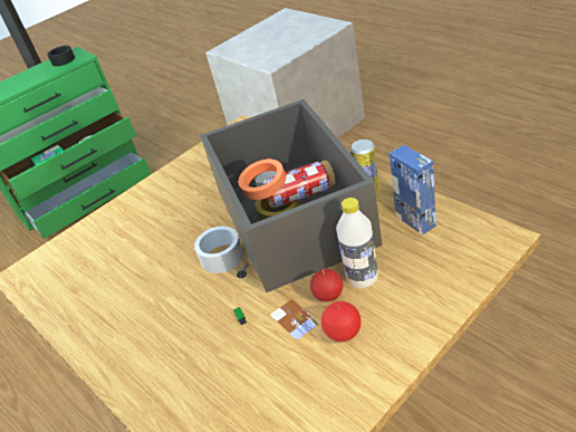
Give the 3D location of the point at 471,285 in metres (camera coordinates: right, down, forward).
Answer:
(0.346, 0.130, 1.136)

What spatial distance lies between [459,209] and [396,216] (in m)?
0.135

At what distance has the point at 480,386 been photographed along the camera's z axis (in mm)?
1823

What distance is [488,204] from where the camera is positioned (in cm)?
241.0

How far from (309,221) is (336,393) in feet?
1.046

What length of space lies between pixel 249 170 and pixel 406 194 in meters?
0.344

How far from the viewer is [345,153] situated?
124.0 cm

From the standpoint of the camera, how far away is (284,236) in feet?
3.785

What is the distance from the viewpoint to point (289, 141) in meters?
1.480

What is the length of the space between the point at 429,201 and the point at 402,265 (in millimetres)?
140

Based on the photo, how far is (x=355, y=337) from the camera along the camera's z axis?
109.8 cm

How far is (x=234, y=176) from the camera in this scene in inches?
58.51

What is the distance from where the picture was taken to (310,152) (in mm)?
1519

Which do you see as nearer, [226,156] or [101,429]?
[226,156]

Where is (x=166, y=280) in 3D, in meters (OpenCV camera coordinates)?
(-0.258, 0.138, 1.307)

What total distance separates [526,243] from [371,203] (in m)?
0.319

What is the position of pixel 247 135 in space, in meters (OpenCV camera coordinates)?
(-0.096, -0.189, 1.431)

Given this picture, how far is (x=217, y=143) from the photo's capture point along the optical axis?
1.416m

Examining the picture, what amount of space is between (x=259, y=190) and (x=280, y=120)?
25.1cm
